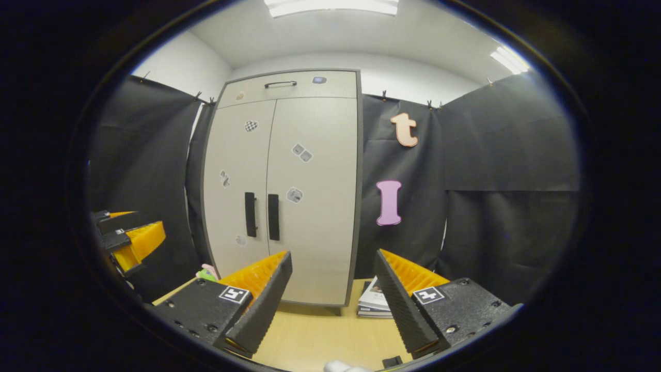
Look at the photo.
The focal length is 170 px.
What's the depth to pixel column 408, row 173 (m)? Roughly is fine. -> 0.99
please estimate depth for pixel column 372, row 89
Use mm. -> 994
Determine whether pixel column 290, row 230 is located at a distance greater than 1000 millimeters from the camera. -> no
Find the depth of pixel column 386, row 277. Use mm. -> 112
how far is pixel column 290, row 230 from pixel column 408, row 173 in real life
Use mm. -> 851
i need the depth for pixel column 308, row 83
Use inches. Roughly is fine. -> 17
